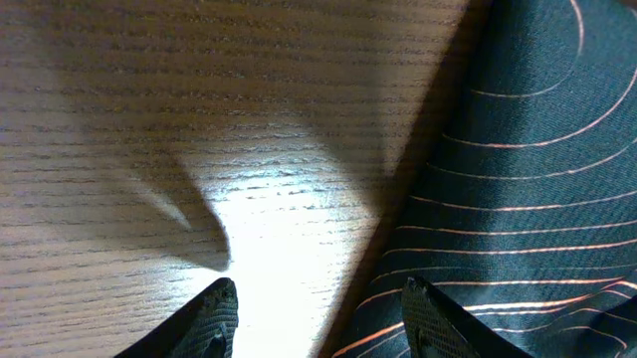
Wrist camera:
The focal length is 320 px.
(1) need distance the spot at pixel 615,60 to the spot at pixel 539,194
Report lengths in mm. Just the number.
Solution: 45
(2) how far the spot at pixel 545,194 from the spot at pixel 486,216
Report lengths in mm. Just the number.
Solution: 23
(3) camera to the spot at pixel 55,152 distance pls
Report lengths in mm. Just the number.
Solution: 75
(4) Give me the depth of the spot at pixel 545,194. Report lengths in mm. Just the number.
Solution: 112
